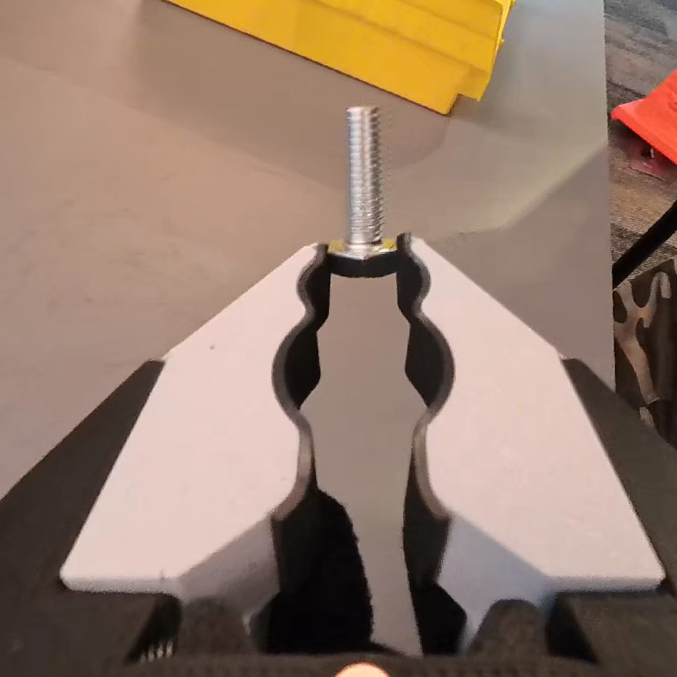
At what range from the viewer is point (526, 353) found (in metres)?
0.09

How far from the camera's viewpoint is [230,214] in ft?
1.18

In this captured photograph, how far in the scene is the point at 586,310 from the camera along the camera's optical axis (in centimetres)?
38.2

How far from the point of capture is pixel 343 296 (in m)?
0.35

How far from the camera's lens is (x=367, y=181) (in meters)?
0.13

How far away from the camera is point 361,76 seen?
45.1cm

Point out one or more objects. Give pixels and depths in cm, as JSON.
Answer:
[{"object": "bolt", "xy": [364, 173], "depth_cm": 12.6}]

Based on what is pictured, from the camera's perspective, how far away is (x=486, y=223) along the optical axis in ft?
1.32

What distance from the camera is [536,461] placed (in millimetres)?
76

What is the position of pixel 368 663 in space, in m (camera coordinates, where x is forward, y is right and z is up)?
(0.054, 0.003, -0.029)

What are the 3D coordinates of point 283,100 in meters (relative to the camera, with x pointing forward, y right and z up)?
(0.426, -0.039, 0.182)
